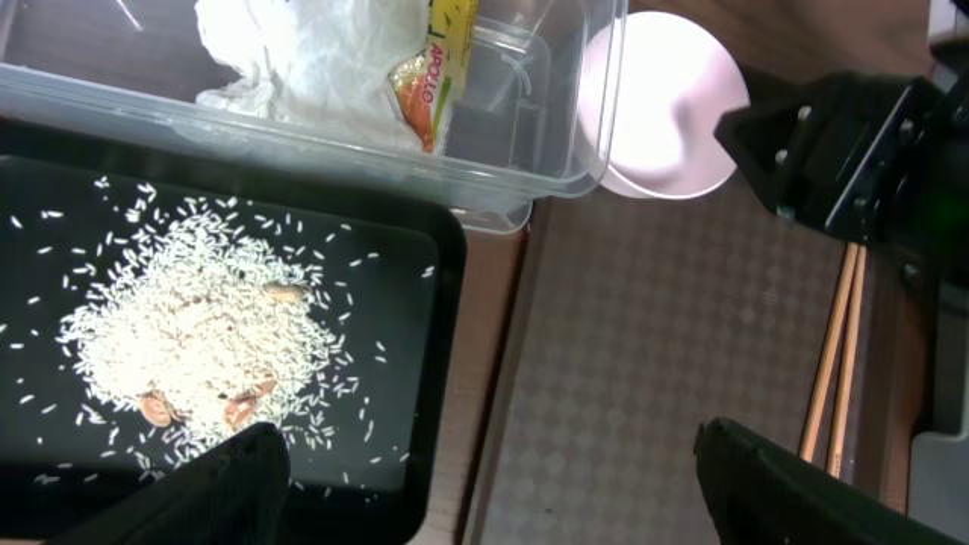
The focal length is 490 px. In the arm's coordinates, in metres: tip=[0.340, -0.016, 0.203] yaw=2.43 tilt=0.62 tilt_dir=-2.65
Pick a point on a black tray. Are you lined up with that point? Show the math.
Black tray: at (55, 161)
Going straight down, the gripper lands at: (401, 367)
Error right in the picture: about -0.191 m
Error up in the picture: about 0.113 m
Picture right, in the arm's axes = (cos(yaw), sin(yaw)) = (cos(2.43), sin(2.43)) = (-0.757, 0.653)
Picture up, in the arm's axes = (-sin(yaw), cos(yaw)) = (-0.653, -0.757)
Move = error right * picture right + error up * picture up = -0.191 * (-0.757, 0.653) + 0.113 * (-0.653, -0.757) = (0.071, -0.210) m
New position = tip + move = (0.340, -0.016) + (0.071, -0.210) = (0.411, -0.226) m
Length of the move = sqrt(0.071^2 + (-0.210)^2) = 0.222 m
Lined up (within 0.02 m)? 0.222 >= 0.02, so no
